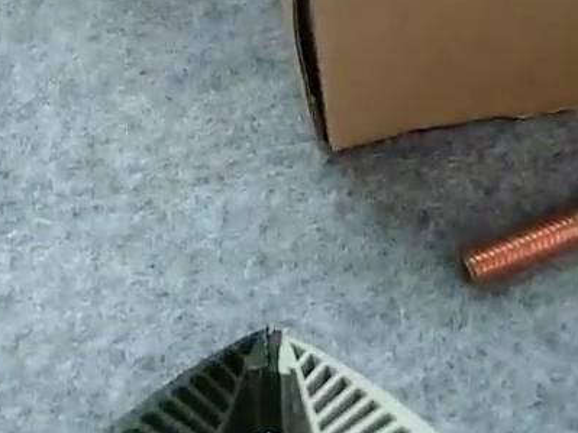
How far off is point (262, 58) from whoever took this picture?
Point (262, 58) sits 189 millimetres from the camera.
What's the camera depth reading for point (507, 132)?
From the lens, point (507, 132) is about 169 millimetres away.
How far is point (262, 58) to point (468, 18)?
Point (468, 18) lies at a distance from point (262, 58) of about 73 millimetres.
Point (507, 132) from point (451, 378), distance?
A string stretched from point (507, 132) to point (451, 378) would measure 66 millimetres.
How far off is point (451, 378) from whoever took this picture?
Seen from the camera, point (451, 378) lies at a depth of 146 millimetres.
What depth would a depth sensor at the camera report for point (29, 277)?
The range from the camera to point (29, 277) is 169 millimetres.
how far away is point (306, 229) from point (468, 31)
The direct distance between point (468, 31) and point (306, 229) works out to 60 millimetres.
